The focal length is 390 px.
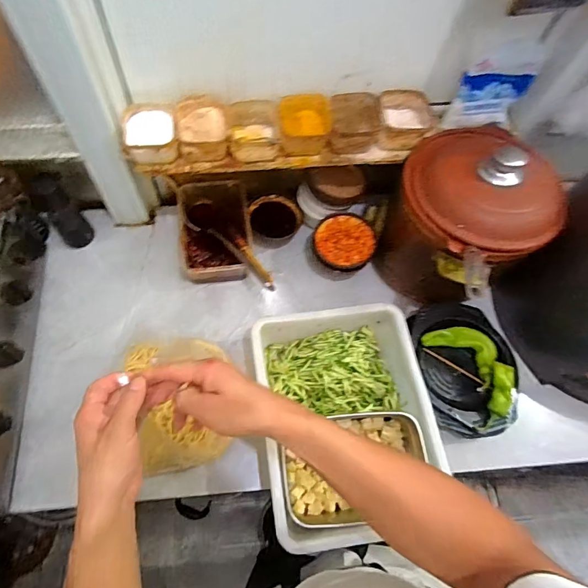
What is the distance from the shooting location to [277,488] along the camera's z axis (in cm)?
55.3

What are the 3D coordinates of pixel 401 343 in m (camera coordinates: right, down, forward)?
(0.169, 0.078, 0.660)

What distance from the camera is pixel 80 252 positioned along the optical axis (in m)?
0.751

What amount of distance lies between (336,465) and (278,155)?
483 mm

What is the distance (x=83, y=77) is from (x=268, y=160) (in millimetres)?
291

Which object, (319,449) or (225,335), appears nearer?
(319,449)

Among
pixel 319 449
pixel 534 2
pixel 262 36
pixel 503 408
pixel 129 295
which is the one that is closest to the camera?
pixel 319 449

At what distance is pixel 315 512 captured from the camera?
1.940 feet

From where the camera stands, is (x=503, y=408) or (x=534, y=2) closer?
(x=534, y=2)

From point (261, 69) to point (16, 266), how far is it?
53.3 cm

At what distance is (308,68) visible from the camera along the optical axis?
64.3 cm

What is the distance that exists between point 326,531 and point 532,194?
1.800 feet

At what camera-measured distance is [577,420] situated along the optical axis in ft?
2.356

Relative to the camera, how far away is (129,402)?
0.376 metres

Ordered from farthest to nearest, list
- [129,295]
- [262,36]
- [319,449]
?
[129,295] > [262,36] > [319,449]

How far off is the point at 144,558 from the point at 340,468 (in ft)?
3.956

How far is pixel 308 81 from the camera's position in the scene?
25.64 inches

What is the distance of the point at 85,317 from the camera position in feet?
2.299

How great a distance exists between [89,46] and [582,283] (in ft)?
2.488

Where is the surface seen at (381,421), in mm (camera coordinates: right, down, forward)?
(132, 198, 639)

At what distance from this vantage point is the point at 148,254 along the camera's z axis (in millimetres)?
769

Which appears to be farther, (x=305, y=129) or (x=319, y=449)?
(x=305, y=129)

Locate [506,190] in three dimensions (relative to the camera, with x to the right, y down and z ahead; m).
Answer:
(0.299, -0.150, 0.598)
